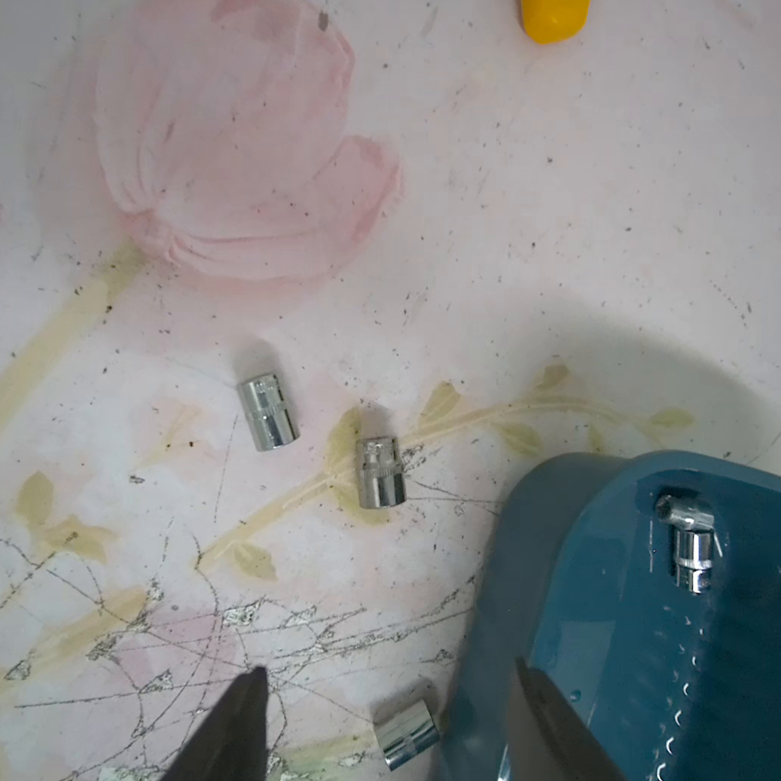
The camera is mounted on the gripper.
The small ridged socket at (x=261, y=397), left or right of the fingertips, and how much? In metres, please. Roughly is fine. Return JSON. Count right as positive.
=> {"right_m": -0.05}
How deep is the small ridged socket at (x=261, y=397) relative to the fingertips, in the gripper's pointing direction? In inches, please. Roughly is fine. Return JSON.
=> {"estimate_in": 4}
